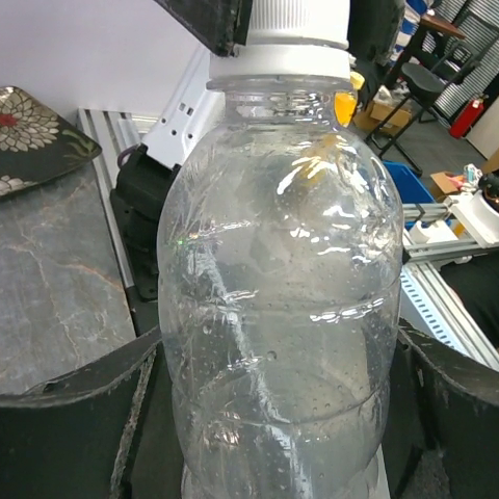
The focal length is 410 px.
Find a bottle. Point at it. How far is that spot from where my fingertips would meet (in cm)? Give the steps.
Where the fingertips would meet: pixel (285, 301), depth ≈ 14.9 cm
Bottle: pixel (282, 222), depth ≈ 7.6 cm
Forward = object depth - fingertip depth = 7.6 - 14.9 = -7.3 cm
Right of the fingertips ≈ 0.0 cm
Down from the fingertips ≈ -2.4 cm
Total distance = √(forward² + right² + down²) = √((-7.3)² + 0.0² + (-2.4)²) = 7.7 cm
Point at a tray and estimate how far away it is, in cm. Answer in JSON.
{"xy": [11, 145], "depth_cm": 57.9}
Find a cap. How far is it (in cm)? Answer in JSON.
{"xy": [296, 36], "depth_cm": 7.4}
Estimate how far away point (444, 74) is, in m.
3.374
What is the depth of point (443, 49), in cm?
338.0
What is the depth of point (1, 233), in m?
0.496
